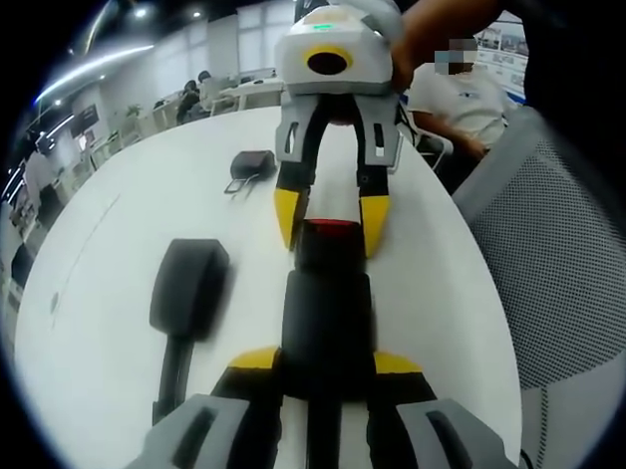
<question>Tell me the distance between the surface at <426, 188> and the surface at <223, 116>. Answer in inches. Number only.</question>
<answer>25.2</answer>
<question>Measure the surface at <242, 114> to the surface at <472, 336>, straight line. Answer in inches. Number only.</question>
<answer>27.9</answer>
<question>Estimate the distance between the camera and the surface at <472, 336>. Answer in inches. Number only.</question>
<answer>4.5</answer>
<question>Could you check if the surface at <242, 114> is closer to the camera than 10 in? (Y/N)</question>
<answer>N.</answer>
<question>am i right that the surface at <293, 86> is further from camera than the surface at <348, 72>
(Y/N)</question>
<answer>Y.</answer>
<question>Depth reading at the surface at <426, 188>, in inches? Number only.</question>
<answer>9.6</answer>
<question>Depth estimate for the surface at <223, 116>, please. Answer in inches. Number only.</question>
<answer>22.4</answer>
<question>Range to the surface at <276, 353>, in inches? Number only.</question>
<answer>3.6</answer>
